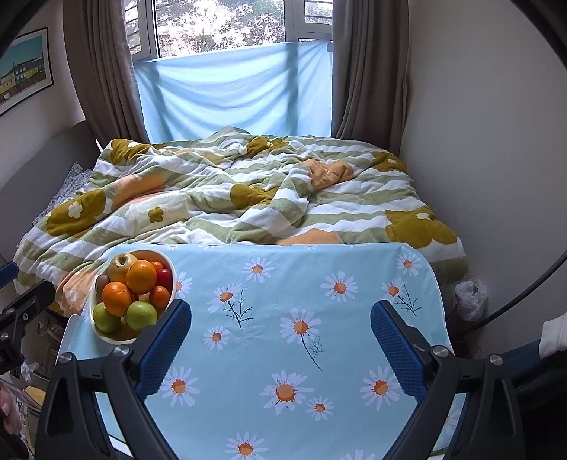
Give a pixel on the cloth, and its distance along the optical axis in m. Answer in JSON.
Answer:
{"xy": [297, 320], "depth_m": 0.330}

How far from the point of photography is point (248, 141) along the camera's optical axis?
3.914 feet

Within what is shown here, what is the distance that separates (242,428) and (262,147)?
1.153 meters

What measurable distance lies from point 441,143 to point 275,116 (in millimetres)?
1038

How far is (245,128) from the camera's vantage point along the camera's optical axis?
4.734ft

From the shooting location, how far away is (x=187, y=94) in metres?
1.247

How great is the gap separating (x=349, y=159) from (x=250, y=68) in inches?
34.57

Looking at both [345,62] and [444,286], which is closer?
[444,286]

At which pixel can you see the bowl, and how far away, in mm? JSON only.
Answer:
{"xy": [92, 317], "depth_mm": 278}

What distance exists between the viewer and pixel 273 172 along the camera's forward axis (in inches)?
38.35

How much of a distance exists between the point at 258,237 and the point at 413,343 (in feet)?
1.921

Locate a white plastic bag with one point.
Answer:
(471,298)

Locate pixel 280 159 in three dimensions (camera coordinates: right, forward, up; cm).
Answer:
(-1.4, 103.4, 32.7)

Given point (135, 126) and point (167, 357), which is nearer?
point (167, 357)

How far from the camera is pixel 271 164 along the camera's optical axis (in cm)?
102.0

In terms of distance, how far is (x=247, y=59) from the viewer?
1122 millimetres

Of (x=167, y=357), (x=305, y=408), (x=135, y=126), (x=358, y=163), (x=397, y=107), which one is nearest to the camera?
(x=167, y=357)

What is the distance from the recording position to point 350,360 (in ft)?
0.914

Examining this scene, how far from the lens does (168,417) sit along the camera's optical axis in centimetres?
20.8

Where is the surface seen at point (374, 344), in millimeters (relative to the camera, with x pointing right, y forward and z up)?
(138, 293, -171)
